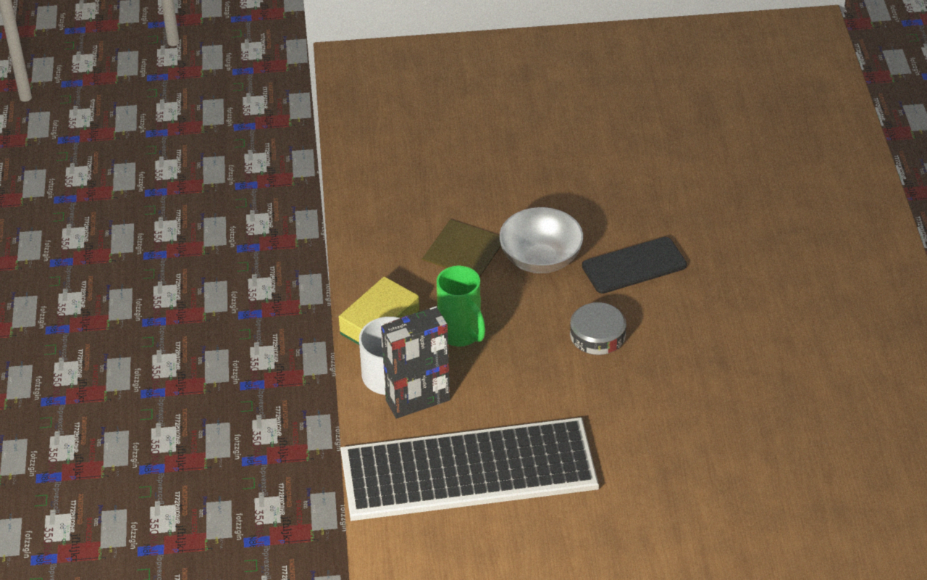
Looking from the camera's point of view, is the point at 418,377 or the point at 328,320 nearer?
the point at 418,377

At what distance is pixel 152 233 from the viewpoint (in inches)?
181.21

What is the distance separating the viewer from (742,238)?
340.8cm

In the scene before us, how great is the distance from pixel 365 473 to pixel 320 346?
131.8 centimetres

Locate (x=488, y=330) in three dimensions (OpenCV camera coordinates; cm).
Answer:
(3.9, 6.2, 327.5)

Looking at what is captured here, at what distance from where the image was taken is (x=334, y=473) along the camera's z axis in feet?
13.513

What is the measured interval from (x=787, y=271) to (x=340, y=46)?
93.4 cm

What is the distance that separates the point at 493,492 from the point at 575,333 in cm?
32.2

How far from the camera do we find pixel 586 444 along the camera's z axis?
10.138ft

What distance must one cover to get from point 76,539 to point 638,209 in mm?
1307

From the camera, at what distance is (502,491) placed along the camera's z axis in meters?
3.031

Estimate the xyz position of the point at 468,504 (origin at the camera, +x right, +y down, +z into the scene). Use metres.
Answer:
(0.008, 0.305, 3.027)

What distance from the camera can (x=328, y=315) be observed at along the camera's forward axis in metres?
4.418

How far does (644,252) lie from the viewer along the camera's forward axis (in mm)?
3377

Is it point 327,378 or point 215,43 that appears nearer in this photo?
point 327,378

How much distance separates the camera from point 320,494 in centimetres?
408.2

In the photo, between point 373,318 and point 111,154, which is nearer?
point 373,318
